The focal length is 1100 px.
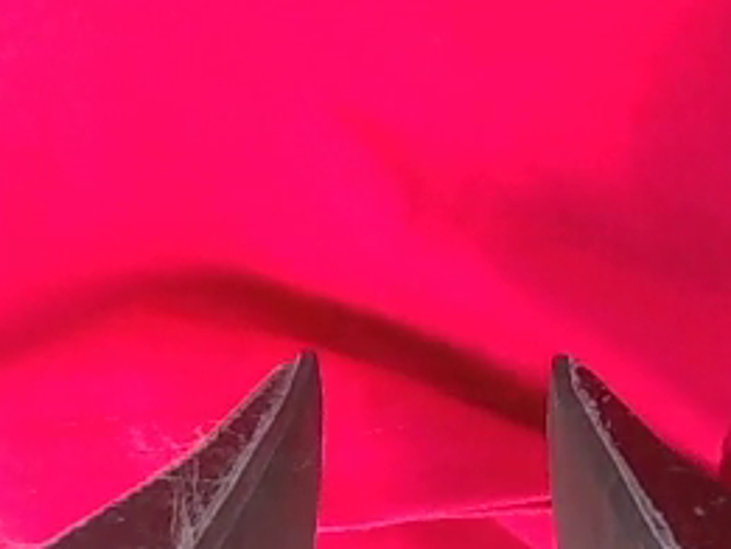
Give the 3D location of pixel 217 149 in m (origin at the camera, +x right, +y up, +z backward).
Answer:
(-0.026, 0.022, -0.196)

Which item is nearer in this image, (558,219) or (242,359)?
(558,219)

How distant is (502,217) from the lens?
174 mm

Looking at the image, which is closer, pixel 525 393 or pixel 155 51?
pixel 525 393

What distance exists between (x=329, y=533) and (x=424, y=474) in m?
0.028

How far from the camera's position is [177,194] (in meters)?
0.201

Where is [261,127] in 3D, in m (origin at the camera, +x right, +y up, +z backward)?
(-0.018, 0.026, -0.191)

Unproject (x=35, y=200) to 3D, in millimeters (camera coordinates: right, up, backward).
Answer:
(-61, 14, -209)

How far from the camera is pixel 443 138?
6.95 inches

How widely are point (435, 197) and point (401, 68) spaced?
2.2 centimetres

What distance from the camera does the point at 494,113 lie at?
0.171m

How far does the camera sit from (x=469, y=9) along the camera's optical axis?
167mm

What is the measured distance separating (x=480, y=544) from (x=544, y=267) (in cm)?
5.7

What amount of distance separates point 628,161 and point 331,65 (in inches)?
2.07

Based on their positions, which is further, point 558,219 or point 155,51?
point 155,51

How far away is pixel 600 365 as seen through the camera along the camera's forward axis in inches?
6.48

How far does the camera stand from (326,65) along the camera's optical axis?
0.183 m

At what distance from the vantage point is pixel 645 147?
0.525ft

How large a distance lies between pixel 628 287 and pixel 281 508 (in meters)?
0.074

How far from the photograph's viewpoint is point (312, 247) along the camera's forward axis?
0.628ft

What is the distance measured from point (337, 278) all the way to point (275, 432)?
0.074 metres
